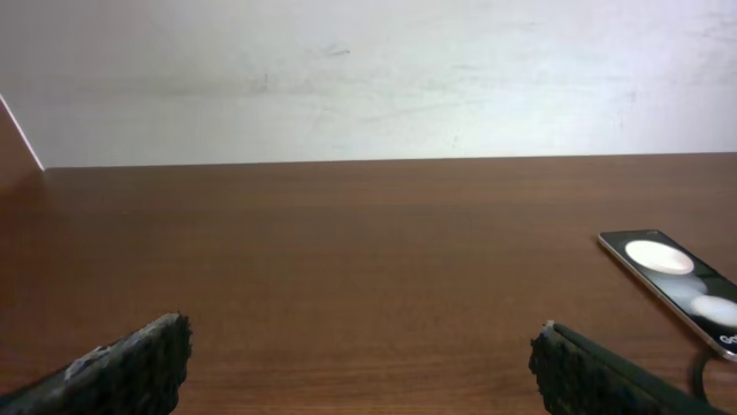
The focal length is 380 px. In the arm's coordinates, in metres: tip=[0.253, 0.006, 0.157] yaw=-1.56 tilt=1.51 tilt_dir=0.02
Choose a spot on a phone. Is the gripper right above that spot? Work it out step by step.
Phone: pixel (679, 277)
Going straight down, the gripper lands: below the picture
Gap right in the picture ≈ 0.281 m
Gap up in the picture ≈ 0.203 m
Picture right, in the arm's axes = (cos(yaw), sin(yaw)) = (cos(-1.56), sin(-1.56)) = (0.011, -1.000)
Picture up, in the arm's axes = (-sin(yaw), cos(yaw)) = (1.000, 0.011)
Move = gap right * picture right + gap up * picture up = 0.281 * (0.011, -1.000) + 0.203 * (1.000, 0.011) = (0.206, -0.279) m
Target = tip + move = (0.253, 0.006) + (0.206, -0.279) = (0.459, -0.273) m
Length of the move = sqrt(0.206^2 + (-0.279)^2) = 0.347 m
Lined up (within 0.02 m)? 0.347 >= 0.02, so no
